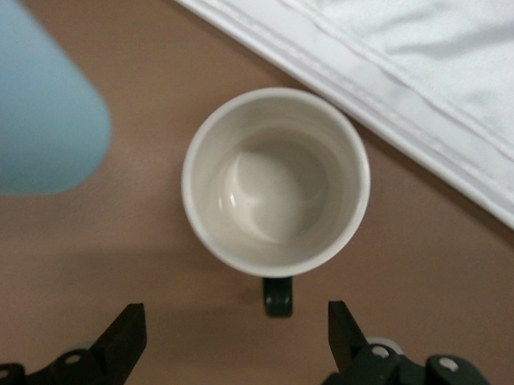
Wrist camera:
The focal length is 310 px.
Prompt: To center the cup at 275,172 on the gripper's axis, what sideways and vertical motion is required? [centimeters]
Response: It's 2.4 centimeters to the right and 6.8 centimeters up.

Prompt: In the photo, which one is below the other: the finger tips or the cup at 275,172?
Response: In the photo, the finger tips are below the cup at 275,172.

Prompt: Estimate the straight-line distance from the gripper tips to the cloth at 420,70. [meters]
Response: Roughly 0.223 meters.

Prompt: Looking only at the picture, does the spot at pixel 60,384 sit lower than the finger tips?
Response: Yes.

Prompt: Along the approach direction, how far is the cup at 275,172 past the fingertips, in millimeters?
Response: 76 millimeters or so.

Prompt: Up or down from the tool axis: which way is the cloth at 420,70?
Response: Move the gripper up.

